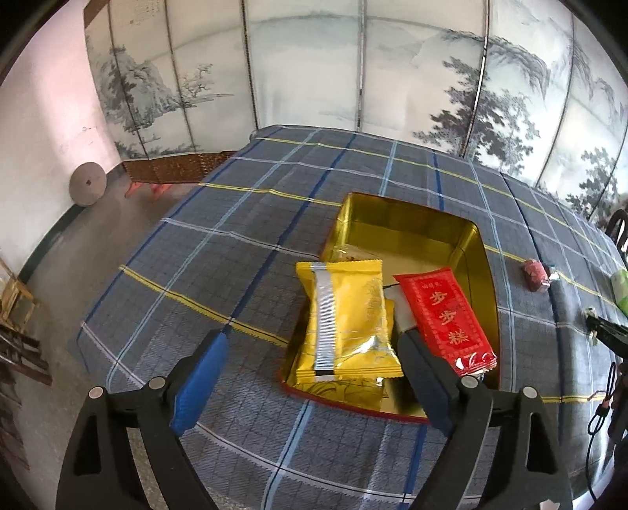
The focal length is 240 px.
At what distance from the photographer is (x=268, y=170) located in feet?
1.392

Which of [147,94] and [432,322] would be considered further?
[147,94]

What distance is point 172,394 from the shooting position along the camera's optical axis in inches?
2.42

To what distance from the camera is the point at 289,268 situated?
0.274 metres

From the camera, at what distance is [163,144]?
1.252m

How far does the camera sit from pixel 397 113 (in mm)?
838

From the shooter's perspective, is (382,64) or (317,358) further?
(382,64)

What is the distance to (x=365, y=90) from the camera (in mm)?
805

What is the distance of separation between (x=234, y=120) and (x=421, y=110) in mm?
900

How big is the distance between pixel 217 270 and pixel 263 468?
219 mm

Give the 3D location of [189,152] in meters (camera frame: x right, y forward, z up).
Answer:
(-0.787, 1.277, 0.731)

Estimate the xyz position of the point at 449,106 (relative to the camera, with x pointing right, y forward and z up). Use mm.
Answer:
(555, 705, 651)

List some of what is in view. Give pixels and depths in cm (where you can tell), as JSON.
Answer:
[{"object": "painted folding screen", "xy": [353, 71], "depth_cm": 74.8}, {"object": "yellow snack packet", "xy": [349, 326], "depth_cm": 16.4}, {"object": "red packet", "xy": [448, 318], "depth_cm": 16.7}, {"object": "small dark red snack", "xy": [535, 275]}, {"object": "gold-lined red tin", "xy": [463, 243], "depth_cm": 27.8}]

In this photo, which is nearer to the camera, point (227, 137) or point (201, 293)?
point (201, 293)

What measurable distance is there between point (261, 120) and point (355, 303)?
114.7cm

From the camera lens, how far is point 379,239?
0.300 metres

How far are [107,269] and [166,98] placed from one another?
1.108 metres

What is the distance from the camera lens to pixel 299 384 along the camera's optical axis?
0.514 ft
